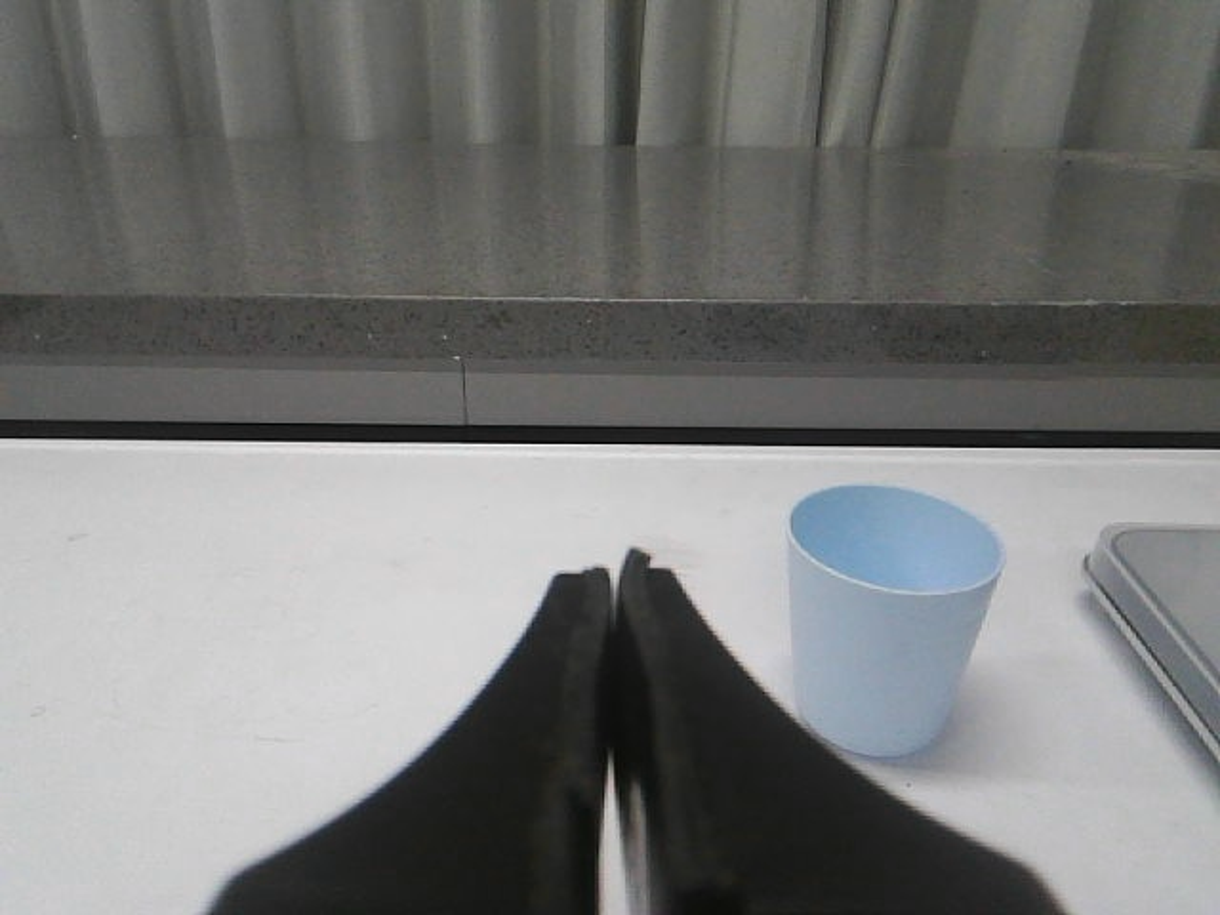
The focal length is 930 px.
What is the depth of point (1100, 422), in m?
0.598
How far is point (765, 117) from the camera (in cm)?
111.2
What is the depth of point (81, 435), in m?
0.594
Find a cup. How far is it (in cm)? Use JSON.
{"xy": [889, 612], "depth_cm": 31.7}
